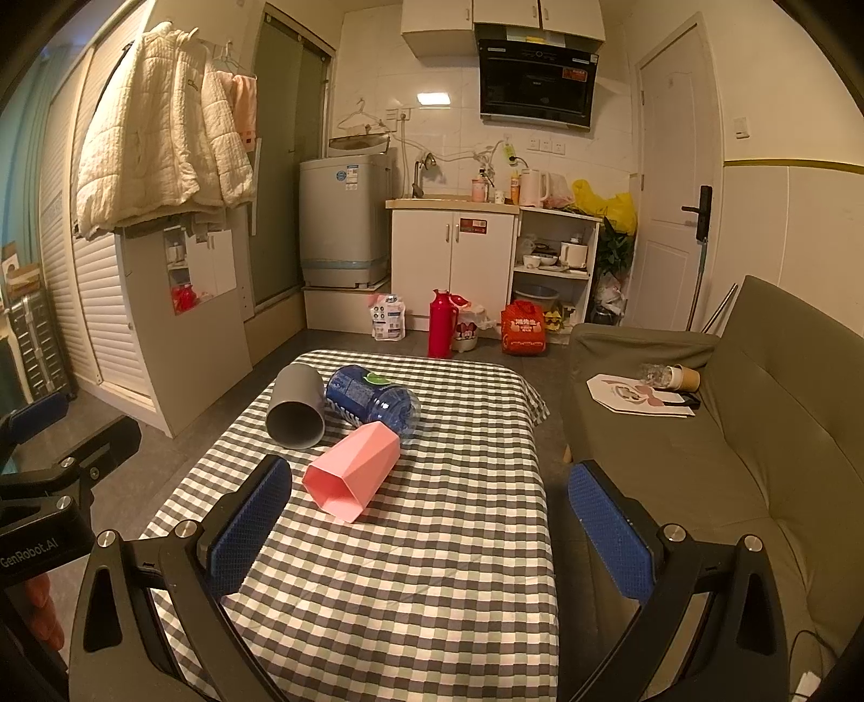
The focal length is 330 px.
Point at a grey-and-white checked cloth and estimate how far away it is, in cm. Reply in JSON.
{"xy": [430, 598], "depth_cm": 21.5}
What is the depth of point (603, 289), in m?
1.95
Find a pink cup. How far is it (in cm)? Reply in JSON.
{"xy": [343, 478], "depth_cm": 25.8}
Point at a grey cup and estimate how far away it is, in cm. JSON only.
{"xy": [295, 413], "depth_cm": 41.7}
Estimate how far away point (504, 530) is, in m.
0.28
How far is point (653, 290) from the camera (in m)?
1.53
